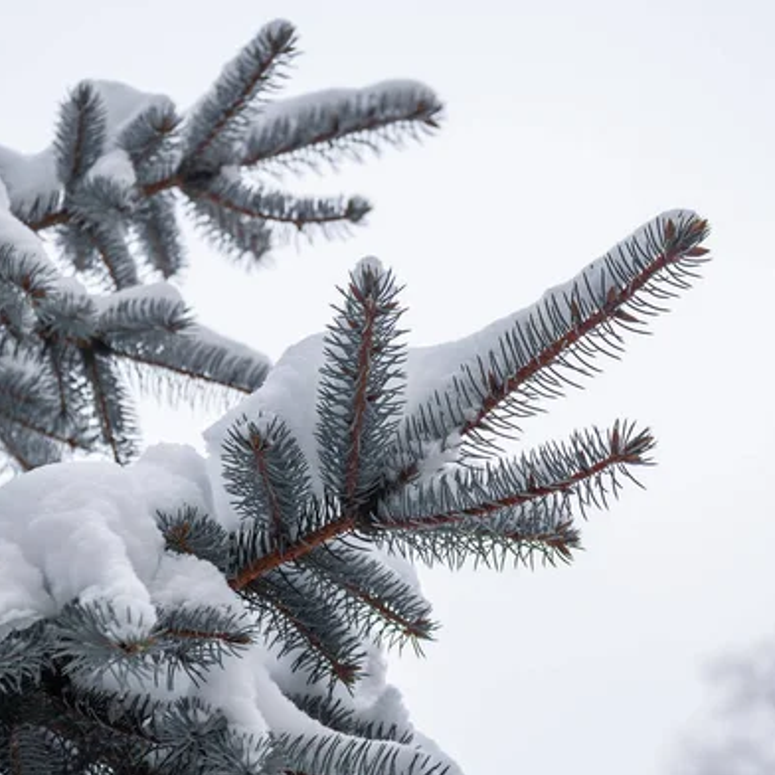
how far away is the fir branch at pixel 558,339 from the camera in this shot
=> 46.5 cm
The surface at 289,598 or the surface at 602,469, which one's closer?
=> The surface at 602,469
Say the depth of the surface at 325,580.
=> 54.3 cm
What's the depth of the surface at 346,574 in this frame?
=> 53.6 cm
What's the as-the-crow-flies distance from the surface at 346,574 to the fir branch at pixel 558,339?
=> 18.6 cm
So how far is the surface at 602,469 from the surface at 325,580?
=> 18.0 cm
